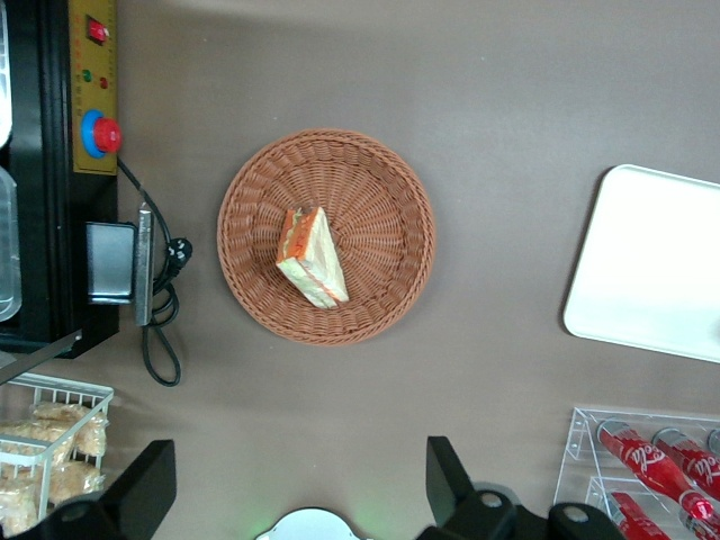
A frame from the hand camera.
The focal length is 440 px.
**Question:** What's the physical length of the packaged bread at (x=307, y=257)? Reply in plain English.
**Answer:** About 142 mm.

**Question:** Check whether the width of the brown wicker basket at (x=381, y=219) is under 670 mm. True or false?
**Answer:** True.

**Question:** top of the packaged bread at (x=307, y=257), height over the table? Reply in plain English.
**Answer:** It reaches 130 mm.

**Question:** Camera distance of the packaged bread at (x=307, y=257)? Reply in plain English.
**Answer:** About 514 mm from the camera.

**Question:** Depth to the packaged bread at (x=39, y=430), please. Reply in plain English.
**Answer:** Looks like 603 mm.

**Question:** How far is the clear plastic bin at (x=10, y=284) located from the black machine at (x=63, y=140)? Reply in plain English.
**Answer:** 175 mm or so.

